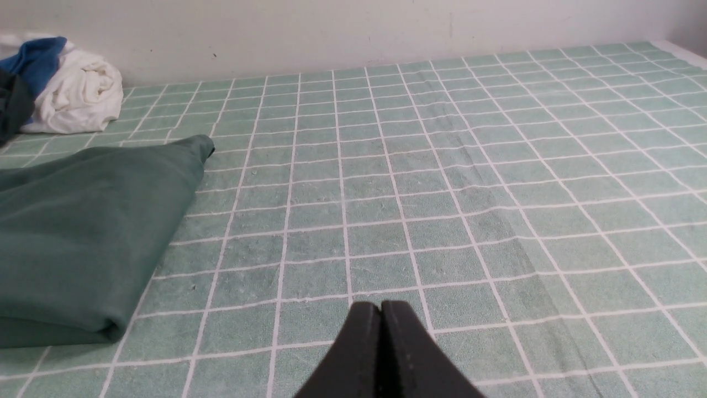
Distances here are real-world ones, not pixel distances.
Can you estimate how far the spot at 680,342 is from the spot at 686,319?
Looks like 0.9in.
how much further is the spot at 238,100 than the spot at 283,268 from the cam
Close to 12.0in.
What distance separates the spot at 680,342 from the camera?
11.6in from the camera.
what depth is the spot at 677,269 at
13.6in.
